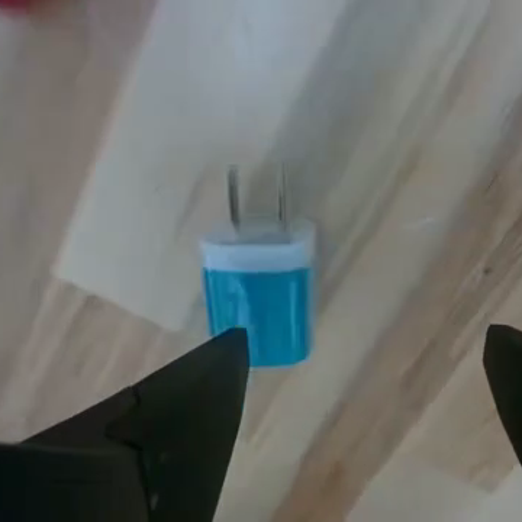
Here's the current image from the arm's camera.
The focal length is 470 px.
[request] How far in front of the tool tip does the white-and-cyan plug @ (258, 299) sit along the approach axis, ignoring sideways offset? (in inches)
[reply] That'd be 0.4 inches.
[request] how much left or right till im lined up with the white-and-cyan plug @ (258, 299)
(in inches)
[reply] 1.1 inches left.
